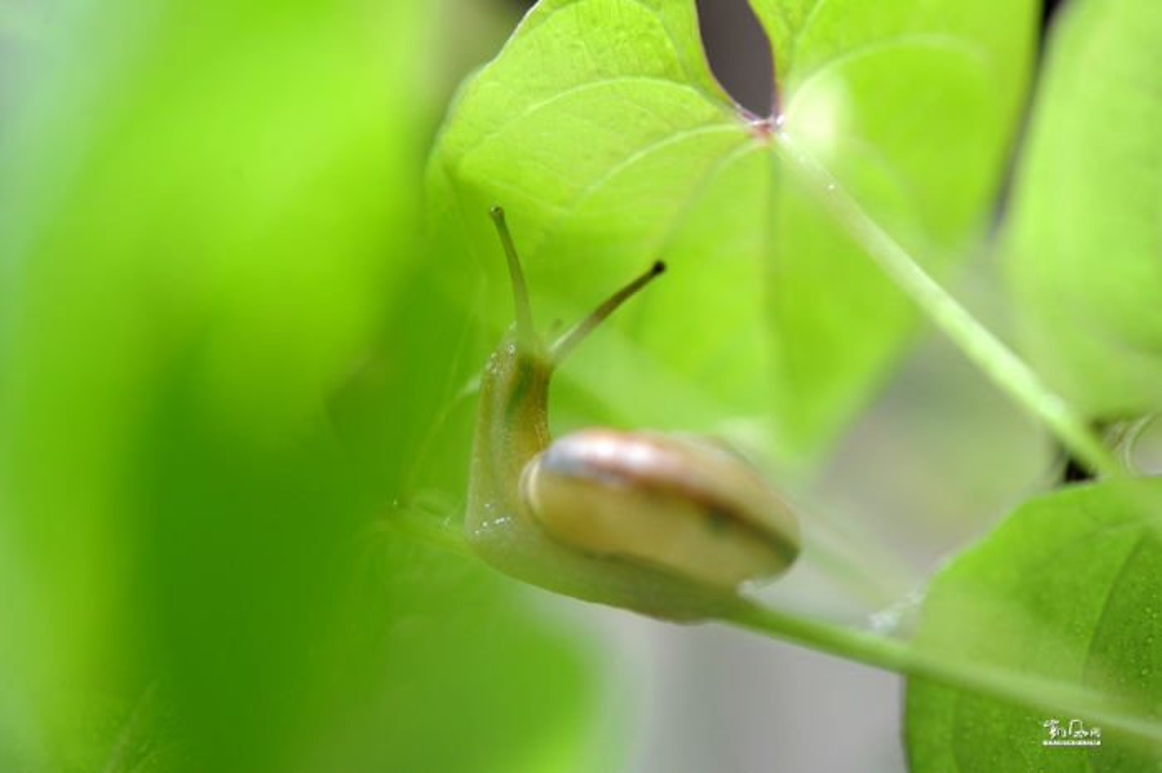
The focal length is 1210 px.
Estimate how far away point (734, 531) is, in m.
0.051
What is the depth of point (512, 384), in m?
0.060
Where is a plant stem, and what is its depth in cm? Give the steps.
Position in the image: (952, 314)
Edges: (776, 135), (1118, 476)
Size in the image = √((1118 − 776)² + (476 − 135)²) = 483 px
Physical size ≈ 2.5 cm
Distance from the camera = focal length × physical size ÷ size in the image = 1210 × 2.5 ÷ 483 = 6.3 cm
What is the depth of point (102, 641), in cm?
4.6
